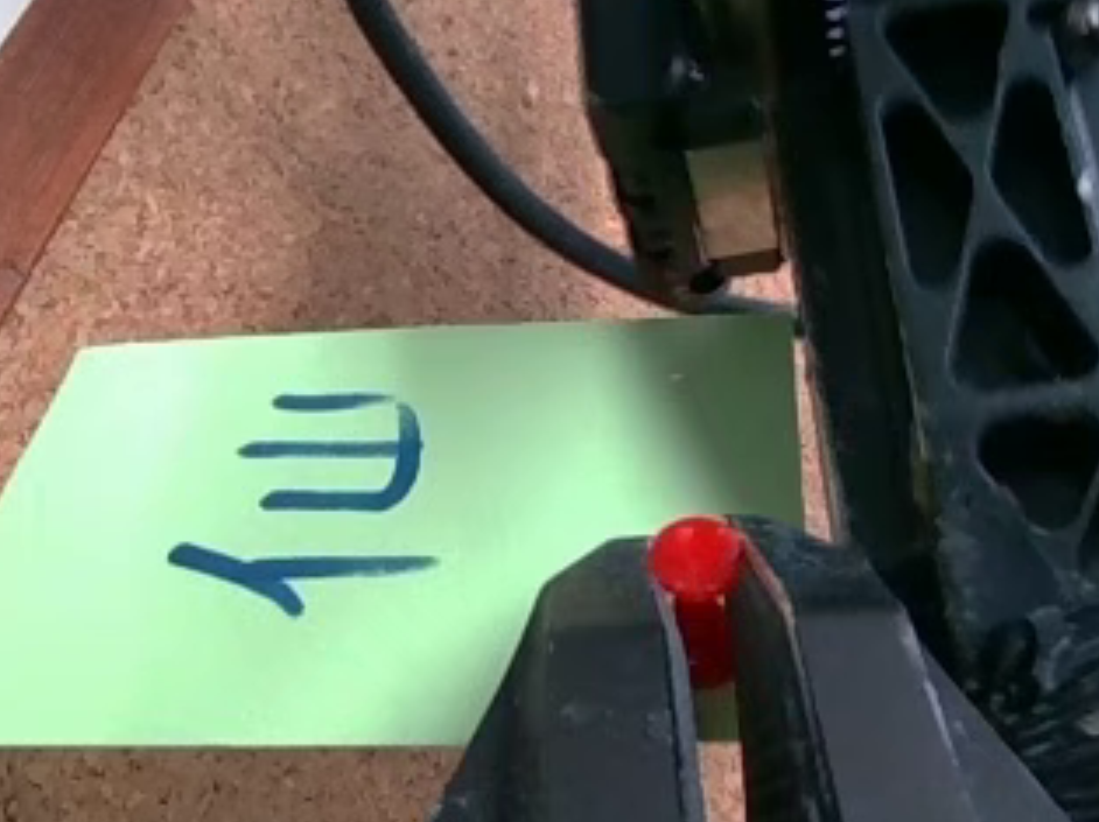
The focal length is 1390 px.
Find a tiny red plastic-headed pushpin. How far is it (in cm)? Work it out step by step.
Pixel: (691, 561)
Edge pixels: (696, 519), (696, 687)
Size in the image = 687 - 519 = 168 px
True size ≈ 1.1 cm
Distance = focal length * true size / size in the image = 1390 * 1.1 / 168 = 9.1 cm
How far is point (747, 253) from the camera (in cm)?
13.6
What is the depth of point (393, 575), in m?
0.13
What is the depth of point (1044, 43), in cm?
10.6
